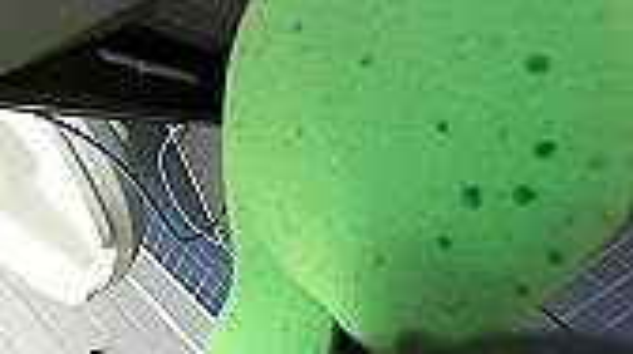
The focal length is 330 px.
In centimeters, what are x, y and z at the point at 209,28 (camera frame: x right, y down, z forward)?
(-4.7, -7.3, 15.7)

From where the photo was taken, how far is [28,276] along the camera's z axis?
1.985ft

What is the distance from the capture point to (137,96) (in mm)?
136

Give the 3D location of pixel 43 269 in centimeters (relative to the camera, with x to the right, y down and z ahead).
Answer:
(-48.3, 16.4, 59.7)

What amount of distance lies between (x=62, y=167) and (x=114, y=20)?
470 millimetres

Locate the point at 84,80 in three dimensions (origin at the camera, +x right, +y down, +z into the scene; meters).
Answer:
(-0.079, -0.035, 0.117)

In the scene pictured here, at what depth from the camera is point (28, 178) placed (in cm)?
65.0

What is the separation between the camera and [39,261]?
0.602m

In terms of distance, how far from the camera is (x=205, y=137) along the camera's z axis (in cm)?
51.1

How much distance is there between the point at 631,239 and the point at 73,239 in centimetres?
98.8

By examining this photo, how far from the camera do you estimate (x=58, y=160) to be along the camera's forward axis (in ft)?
1.578

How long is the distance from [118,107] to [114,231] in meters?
0.466

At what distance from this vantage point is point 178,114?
15.9 centimetres

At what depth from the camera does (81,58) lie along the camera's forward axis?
11.5 cm

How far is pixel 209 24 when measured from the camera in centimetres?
15.6

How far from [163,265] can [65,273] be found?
0.517 metres

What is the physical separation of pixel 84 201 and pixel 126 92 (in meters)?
0.448

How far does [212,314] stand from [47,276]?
55.5 centimetres
